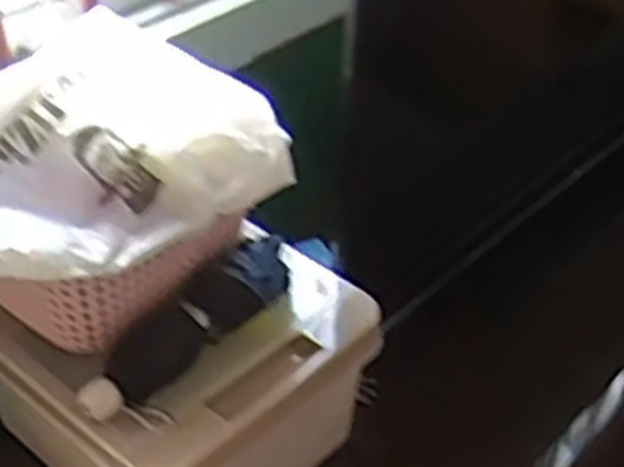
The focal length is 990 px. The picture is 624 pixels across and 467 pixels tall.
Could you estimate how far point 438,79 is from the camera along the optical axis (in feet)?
5.52

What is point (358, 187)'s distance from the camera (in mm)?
1869

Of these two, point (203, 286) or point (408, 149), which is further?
point (408, 149)

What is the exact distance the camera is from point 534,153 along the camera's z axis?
5.479 feet

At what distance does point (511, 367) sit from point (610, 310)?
0.23m

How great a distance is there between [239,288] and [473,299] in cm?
112.9

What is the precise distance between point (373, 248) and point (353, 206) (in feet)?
0.33

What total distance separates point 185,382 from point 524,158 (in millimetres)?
1001

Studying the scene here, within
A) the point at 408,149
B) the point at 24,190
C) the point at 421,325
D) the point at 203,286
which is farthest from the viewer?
the point at 421,325

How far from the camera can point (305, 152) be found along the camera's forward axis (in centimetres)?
186.6

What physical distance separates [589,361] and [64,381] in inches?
56.63

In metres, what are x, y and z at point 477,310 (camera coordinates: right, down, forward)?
(0.325, 0.151, 1.945)

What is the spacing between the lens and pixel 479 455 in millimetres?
2122

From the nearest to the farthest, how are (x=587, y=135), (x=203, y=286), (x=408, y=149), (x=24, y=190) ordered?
(x=24, y=190) → (x=203, y=286) → (x=587, y=135) → (x=408, y=149)

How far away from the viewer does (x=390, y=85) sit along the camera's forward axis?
1.75 m

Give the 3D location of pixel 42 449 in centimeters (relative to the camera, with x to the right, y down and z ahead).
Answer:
(-26.4, 21.2, 96.0)

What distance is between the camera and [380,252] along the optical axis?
76.53 inches

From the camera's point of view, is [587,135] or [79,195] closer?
[79,195]

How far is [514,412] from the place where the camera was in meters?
2.10

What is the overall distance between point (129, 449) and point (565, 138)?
1.05 m

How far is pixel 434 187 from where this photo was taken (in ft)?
5.93

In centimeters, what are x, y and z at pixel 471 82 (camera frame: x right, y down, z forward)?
(26.0, -24.5, 162.9)
